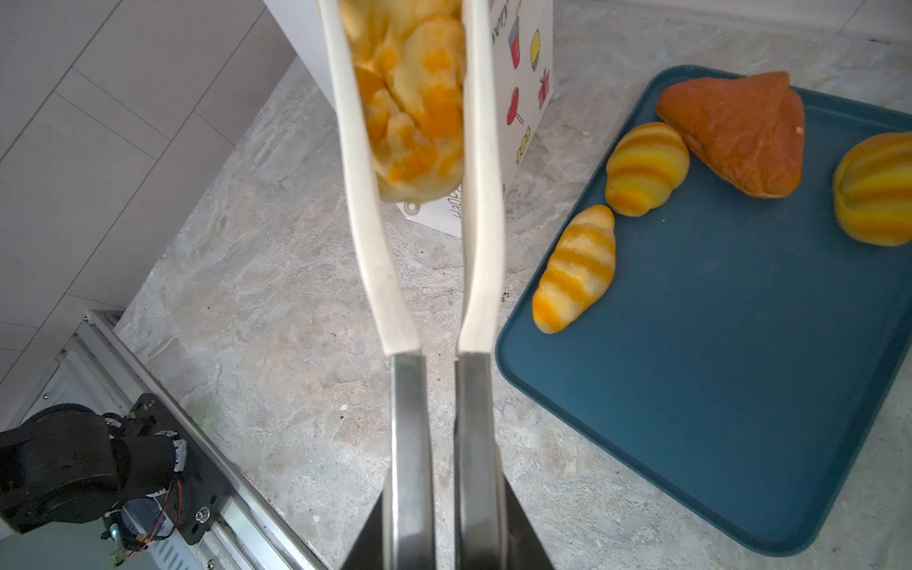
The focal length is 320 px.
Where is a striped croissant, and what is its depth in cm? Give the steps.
Location: (577, 276)
Edge pixels: (547, 333), (610, 210)
Apparent size = √((610 − 547)² + (333 − 210)²) = 138 px
Real size ≈ 13.1 cm
Depth = focal length × real size / apparent size = 320 × 13.1 / 138 = 30.4 cm
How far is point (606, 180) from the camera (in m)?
0.34
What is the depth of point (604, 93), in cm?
38.3
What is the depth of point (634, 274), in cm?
31.9
